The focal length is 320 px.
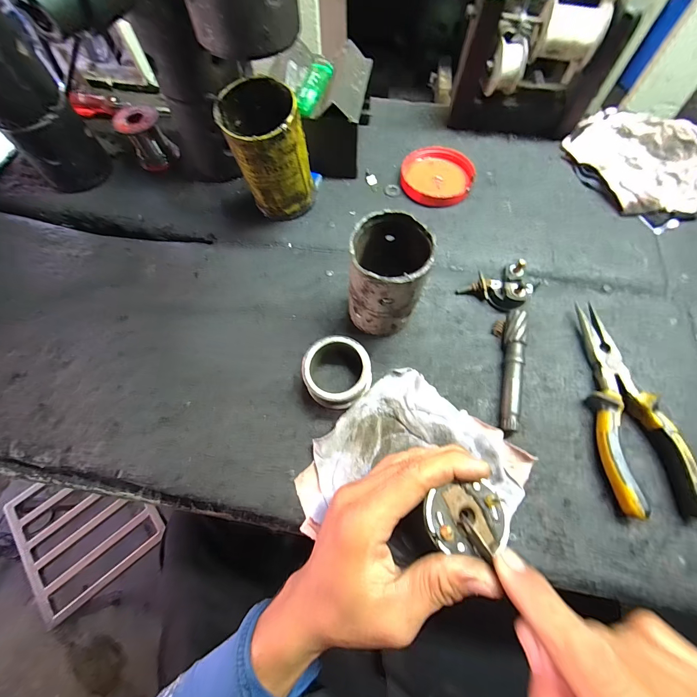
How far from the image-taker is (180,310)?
0.36m

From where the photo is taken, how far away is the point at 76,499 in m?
0.91

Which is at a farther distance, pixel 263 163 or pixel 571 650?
pixel 263 163

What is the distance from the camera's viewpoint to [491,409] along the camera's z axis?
30.3cm

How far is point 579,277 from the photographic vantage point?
1.184 feet

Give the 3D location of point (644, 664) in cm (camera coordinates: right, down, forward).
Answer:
(11.9, 12.8, 13.0)

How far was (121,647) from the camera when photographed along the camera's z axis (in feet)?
2.96

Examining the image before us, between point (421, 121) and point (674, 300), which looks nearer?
point (674, 300)

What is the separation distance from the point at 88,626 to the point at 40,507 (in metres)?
0.37

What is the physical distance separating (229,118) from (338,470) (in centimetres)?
35.4

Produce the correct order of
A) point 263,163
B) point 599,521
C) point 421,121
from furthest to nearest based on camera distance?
point 421,121
point 263,163
point 599,521

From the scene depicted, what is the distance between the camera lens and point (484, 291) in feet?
1.11

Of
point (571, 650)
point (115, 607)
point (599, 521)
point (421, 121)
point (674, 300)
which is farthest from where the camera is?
point (115, 607)

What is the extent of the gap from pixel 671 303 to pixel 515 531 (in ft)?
1.00

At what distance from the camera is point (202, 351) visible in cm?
33.8

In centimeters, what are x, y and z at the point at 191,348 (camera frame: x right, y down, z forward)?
(-16.6, 0.0, 33.8)

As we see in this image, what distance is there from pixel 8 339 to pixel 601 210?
0.70m

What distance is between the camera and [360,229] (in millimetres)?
253

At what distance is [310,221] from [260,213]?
6.5cm

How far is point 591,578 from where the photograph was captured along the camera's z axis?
0.25 meters

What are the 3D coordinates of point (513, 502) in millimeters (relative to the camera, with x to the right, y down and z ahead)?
(137, 129, 268)

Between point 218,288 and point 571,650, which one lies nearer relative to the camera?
point 571,650

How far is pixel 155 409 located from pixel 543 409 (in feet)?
1.22
